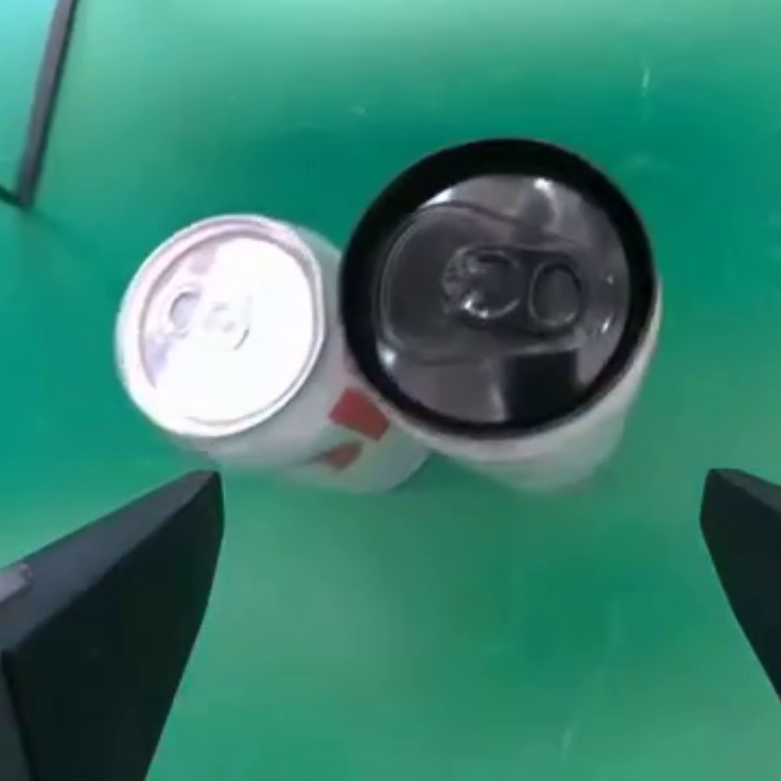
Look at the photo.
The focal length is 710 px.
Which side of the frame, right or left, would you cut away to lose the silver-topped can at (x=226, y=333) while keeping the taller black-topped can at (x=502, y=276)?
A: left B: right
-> A
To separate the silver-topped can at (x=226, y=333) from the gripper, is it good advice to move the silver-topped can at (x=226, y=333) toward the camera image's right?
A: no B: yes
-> A
